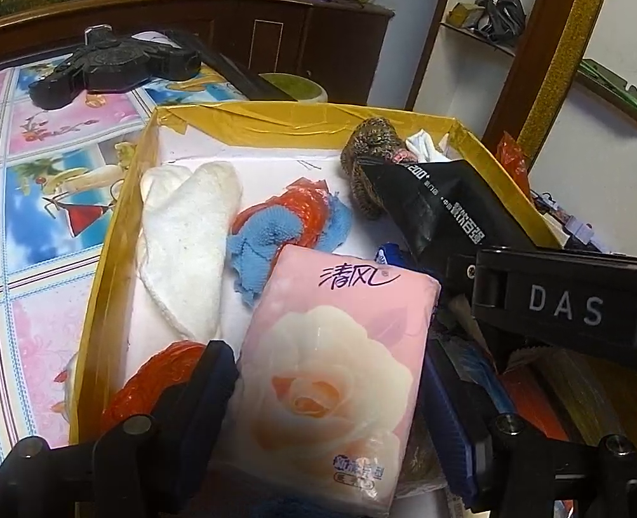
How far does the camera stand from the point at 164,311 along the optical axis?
0.492 feet

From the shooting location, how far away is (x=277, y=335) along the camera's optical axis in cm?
11.1

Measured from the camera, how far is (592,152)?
885 millimetres

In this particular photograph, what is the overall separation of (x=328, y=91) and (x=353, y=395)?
59.95 inches

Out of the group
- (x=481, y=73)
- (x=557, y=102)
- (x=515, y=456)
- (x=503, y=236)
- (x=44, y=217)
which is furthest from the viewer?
(x=481, y=73)

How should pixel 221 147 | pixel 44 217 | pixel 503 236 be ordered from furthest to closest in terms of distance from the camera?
pixel 221 147 → pixel 44 217 → pixel 503 236

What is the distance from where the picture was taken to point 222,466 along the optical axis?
0.10m

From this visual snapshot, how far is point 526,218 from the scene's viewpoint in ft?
0.72

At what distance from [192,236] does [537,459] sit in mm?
157

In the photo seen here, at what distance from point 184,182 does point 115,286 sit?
0.244 feet

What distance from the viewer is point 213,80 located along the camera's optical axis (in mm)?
389

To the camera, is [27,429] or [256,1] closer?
[27,429]

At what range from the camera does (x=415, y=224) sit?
0.564ft

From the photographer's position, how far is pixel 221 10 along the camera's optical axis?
1.10 metres

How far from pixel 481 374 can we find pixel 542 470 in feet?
0.28

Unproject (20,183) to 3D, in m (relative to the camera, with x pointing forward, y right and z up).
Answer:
(0.223, -0.219, 0.053)

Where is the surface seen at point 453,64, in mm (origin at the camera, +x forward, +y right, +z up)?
(1098, 435, 622)

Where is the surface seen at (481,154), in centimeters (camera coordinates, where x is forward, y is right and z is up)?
(26.4, 12.0, 7.7)

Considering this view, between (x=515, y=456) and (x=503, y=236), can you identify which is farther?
(x=503, y=236)

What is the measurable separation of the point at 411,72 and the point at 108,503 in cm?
156.9

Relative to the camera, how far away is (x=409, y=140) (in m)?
0.23

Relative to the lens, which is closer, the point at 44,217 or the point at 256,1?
the point at 44,217

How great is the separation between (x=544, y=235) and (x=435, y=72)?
3.561ft
